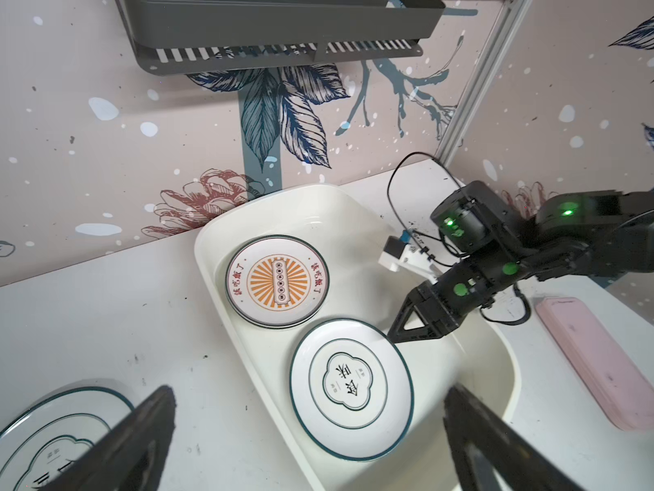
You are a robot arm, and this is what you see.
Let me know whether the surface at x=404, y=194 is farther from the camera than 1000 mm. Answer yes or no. no
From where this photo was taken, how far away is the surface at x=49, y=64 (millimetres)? 313
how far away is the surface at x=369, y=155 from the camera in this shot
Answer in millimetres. 757
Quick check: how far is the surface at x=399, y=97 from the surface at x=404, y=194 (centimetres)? 22.3
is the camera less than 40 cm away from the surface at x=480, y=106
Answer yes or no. no
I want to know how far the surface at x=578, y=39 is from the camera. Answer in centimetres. 59.2
